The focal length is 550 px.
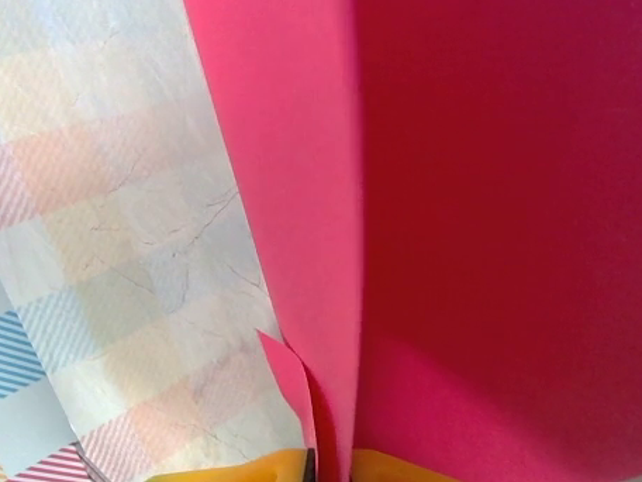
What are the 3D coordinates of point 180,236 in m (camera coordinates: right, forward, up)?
(-0.045, 0.178, 0.001)

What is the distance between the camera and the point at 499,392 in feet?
0.293

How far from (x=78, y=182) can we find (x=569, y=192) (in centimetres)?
21.5

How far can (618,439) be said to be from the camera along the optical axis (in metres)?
0.080

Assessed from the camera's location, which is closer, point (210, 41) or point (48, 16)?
point (210, 41)

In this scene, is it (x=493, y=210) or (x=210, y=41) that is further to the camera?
(x=210, y=41)

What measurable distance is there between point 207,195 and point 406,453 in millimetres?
87

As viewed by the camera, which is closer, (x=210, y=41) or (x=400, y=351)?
(x=400, y=351)

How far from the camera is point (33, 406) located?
0.611 m

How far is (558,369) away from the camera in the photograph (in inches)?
3.18

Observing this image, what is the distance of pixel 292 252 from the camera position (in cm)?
12.3

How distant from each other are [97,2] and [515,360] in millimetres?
147

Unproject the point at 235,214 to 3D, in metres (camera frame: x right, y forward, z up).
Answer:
(-0.022, 0.147, 0.007)

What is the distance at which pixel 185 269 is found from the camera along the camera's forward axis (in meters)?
0.186

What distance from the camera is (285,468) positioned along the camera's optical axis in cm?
7.8

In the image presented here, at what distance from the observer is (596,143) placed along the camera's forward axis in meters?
0.066

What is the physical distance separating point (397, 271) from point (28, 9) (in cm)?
18.3
